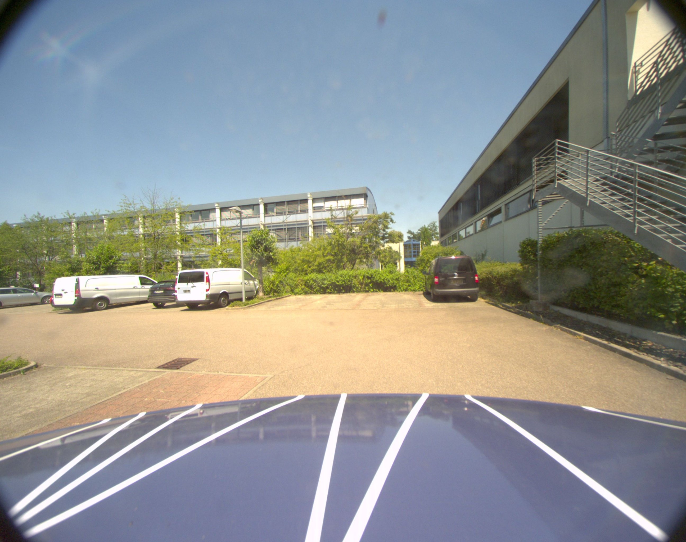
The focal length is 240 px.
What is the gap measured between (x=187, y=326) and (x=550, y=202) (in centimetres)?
1186

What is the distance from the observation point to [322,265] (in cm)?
1548

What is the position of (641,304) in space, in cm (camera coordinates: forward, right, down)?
(381, 470, 49)

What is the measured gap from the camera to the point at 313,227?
26750 millimetres

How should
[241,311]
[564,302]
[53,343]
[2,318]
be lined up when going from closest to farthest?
[564,302] < [53,343] < [241,311] < [2,318]

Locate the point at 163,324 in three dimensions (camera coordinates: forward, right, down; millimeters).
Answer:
(8864, -6654, 1870)

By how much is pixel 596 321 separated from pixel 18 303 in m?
31.4

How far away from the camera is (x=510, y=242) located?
13.3 meters

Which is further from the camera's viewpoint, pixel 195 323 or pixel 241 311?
pixel 241 311

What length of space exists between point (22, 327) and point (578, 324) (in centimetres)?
1873

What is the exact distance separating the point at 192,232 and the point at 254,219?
29.0ft

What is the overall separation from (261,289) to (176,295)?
3.71 m

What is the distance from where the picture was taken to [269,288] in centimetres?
1588

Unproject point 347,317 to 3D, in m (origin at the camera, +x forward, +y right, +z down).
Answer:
(8.25, 0.12, 1.49)

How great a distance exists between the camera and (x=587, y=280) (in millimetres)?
4846

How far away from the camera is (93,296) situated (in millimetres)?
12534

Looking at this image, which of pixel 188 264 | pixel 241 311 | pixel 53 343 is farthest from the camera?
pixel 188 264

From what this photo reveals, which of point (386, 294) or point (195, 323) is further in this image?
point (386, 294)

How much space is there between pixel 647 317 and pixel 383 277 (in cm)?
1045

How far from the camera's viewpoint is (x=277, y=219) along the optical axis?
28079 millimetres

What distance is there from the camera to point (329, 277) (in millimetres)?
14929

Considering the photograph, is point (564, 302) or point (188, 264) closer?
point (564, 302)

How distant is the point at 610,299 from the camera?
442 cm
